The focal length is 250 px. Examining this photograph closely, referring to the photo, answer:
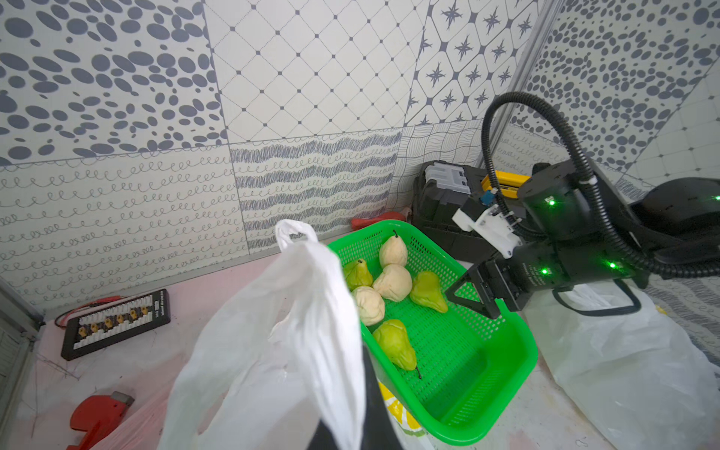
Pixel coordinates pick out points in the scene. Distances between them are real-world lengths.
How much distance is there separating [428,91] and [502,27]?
9.52 inches

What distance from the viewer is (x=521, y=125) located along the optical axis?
78.0 cm

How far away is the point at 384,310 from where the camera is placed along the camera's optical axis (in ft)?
1.622

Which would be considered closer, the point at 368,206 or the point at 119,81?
the point at 119,81

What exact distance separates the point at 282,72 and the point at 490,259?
1.429 ft

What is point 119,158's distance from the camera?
0.402 metres

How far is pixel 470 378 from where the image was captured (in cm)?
46.3

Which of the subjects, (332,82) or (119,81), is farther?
(332,82)

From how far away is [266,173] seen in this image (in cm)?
53.5

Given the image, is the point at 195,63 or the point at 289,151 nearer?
the point at 195,63

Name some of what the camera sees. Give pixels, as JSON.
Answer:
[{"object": "lemon-print bag", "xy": [272, 312]}]

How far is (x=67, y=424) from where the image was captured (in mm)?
351

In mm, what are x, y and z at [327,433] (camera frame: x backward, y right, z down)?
(-60, -7, 48)

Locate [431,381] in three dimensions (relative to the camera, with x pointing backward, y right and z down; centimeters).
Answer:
(-45.2, 13.7, 27.2)

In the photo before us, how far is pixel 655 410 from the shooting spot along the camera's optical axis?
1.220 ft

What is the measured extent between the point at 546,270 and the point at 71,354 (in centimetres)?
69.8

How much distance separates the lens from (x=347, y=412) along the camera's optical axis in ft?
0.217

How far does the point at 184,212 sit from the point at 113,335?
22.3 cm
